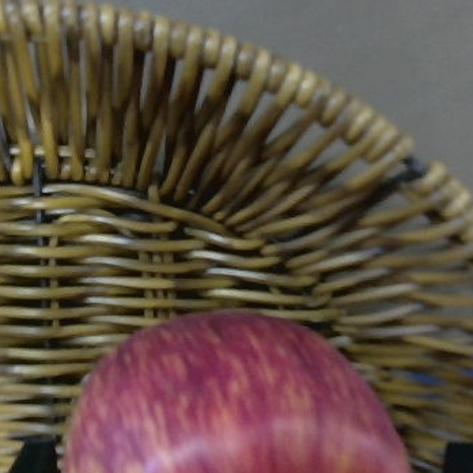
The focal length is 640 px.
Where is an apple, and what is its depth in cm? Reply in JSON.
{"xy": [233, 453], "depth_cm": 11.2}
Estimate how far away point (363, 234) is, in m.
0.15
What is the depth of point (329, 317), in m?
0.17
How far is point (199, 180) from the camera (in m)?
0.16
